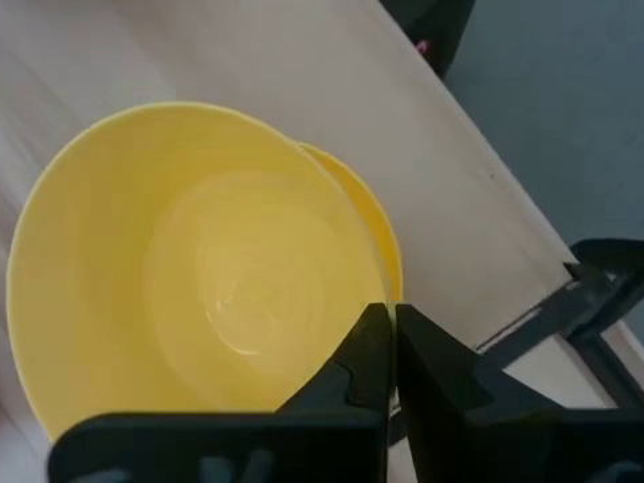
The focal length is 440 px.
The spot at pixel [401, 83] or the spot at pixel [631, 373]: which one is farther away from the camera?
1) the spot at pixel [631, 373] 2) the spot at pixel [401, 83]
1
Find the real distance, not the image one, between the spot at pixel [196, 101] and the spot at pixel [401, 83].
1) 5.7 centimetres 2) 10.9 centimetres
2
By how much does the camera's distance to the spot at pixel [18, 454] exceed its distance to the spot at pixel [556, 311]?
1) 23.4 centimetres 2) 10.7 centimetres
1
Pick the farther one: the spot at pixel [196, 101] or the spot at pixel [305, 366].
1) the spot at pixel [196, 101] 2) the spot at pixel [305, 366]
1
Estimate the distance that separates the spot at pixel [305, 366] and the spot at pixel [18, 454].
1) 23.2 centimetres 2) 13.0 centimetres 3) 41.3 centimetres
3
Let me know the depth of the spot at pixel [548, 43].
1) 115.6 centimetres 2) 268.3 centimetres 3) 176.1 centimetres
1
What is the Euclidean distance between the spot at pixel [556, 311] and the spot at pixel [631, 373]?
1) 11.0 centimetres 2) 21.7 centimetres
2
